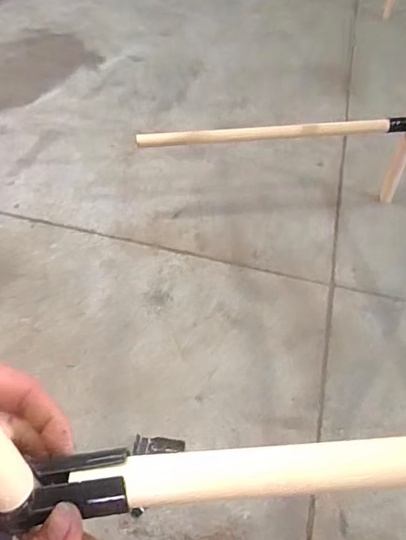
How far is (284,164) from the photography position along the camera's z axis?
53.47 inches

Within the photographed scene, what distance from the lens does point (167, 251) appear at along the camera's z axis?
1086 millimetres

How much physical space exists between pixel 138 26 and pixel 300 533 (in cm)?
193.6

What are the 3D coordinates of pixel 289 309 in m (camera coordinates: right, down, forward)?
(0.183, 0.083, 0.998)

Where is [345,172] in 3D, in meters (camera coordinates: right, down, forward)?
(0.429, -0.293, 1.420)

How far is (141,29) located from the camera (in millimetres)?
1961

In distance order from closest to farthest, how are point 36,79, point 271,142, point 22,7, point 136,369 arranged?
point 136,369 < point 271,142 < point 36,79 < point 22,7

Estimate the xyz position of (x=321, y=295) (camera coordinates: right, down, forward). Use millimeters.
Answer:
(261, 56, 1033)

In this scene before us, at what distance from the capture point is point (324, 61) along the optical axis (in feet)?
5.944

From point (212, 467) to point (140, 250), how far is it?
2.774 ft

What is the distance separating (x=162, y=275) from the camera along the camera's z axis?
1.030 metres

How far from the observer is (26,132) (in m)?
1.418

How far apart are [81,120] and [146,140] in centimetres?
57.5

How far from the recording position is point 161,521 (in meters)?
0.698

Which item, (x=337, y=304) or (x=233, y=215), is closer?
(x=337, y=304)

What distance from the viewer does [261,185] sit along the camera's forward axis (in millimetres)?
1290

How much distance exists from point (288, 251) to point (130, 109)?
0.758 m

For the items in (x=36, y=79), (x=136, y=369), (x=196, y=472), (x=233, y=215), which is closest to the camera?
(x=196, y=472)

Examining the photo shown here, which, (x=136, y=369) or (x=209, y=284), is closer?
(x=136, y=369)

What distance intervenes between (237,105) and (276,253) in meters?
0.797

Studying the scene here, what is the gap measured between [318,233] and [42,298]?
2.170ft

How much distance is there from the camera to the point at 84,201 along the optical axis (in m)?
1.198

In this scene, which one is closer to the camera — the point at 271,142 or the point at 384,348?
the point at 384,348
